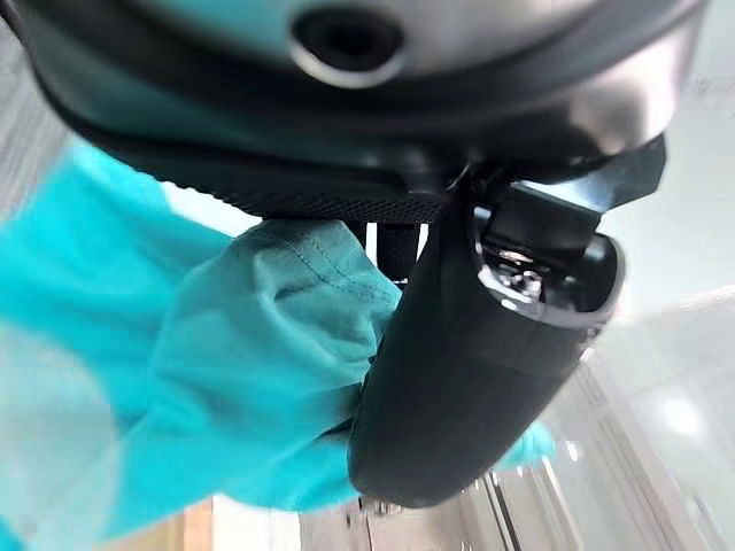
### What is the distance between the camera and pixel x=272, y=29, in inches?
about 1.6 inches

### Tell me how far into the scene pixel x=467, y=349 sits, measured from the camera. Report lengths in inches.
about 2.6 inches

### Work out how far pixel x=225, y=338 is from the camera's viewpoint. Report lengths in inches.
about 3.7 inches

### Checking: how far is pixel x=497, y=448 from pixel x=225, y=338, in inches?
about 2.9 inches

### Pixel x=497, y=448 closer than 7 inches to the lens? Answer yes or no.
yes

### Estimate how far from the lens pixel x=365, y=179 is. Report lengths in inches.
about 2.5 inches

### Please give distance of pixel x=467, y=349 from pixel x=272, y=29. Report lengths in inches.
about 2.2 inches

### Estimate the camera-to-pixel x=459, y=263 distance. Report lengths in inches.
about 2.4 inches

